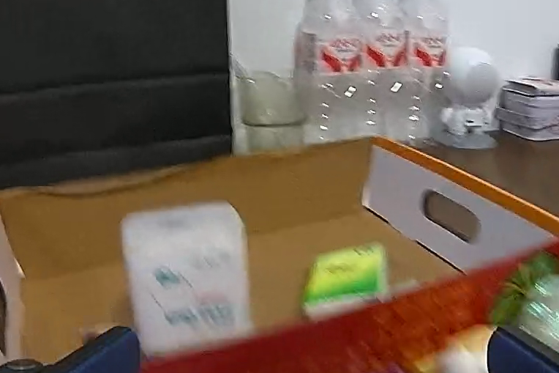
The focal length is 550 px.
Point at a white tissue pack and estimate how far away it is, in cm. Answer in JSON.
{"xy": [184, 268], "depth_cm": 27.3}
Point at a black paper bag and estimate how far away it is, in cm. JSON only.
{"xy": [99, 21], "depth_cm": 45.0}
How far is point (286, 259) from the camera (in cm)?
42.5
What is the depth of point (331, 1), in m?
0.613
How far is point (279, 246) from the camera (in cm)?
44.6
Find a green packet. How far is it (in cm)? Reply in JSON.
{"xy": [346, 278], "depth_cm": 34.3}
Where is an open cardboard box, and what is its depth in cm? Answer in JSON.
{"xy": [471, 210], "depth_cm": 38.7}
